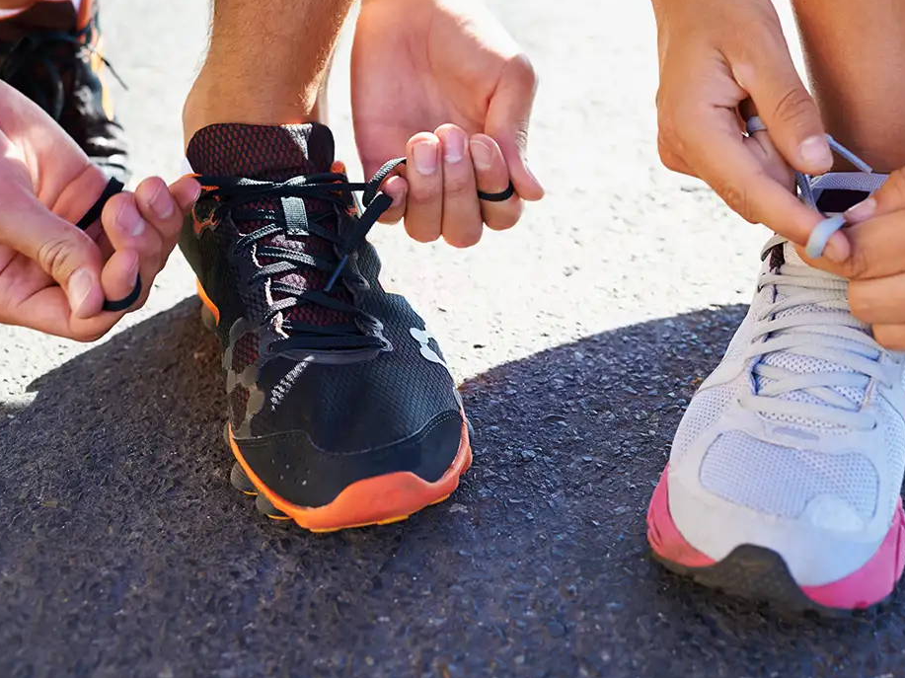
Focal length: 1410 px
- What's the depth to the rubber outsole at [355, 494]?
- 59.1 centimetres
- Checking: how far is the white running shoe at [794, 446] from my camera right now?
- 57.2 centimetres
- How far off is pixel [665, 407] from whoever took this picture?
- 69.3 centimetres
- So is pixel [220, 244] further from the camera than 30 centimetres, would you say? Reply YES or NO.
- YES
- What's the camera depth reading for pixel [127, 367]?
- 73.4 centimetres
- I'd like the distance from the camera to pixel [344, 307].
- 64.9 centimetres
